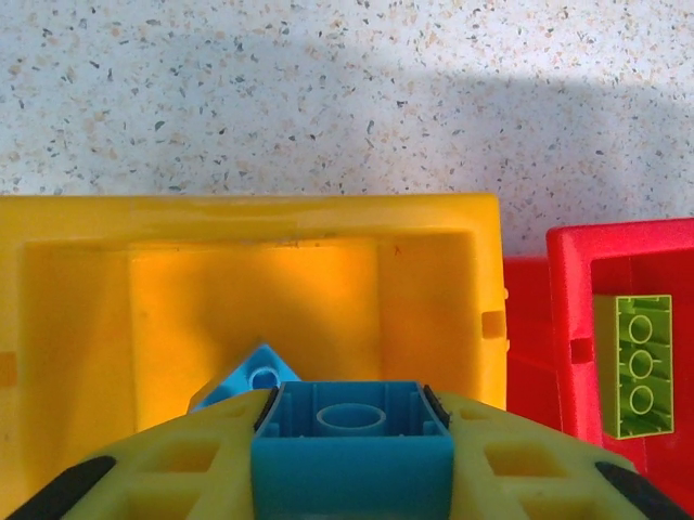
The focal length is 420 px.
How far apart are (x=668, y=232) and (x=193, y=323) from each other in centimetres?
16.3

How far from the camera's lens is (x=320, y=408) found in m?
0.09

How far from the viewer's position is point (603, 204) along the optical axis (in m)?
0.21

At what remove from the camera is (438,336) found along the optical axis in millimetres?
128

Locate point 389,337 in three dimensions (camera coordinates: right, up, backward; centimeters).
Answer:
(1.7, -3.2, -17.1)

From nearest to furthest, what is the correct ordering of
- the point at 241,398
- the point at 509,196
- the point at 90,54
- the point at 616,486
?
the point at 616,486 < the point at 241,398 < the point at 90,54 < the point at 509,196

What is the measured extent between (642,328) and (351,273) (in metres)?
0.14

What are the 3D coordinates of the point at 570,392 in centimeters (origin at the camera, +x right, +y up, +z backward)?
(6.2, -3.7, -11.6)

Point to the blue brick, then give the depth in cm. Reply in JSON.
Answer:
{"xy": [352, 467], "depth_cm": 6.4}

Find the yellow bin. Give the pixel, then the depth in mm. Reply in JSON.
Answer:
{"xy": [251, 211], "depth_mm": 96}

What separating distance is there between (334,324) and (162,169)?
0.303 feet

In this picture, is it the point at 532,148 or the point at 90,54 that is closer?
the point at 90,54

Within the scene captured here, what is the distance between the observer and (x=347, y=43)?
0.601ft

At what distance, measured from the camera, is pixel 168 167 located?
165mm

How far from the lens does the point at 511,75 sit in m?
0.20

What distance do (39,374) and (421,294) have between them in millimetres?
102

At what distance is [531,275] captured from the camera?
5.34 inches

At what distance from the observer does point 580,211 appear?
8.34 inches

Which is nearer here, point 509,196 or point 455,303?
point 455,303
